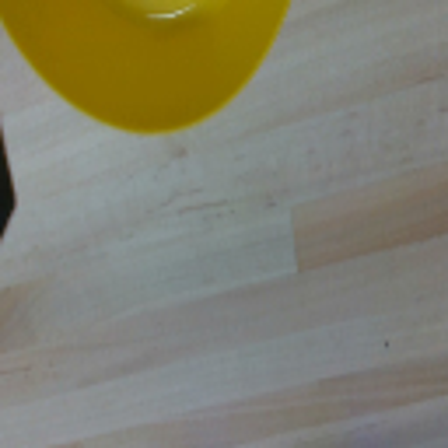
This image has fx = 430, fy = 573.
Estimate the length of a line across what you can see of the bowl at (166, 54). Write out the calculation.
True size ≈ 8.6 cm
Edges: (33, 66), (260, 66)
Size in the image = 260 - 33 = 227 px
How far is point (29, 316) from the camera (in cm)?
26.6
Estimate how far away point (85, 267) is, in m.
0.25
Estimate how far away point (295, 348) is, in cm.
28.1
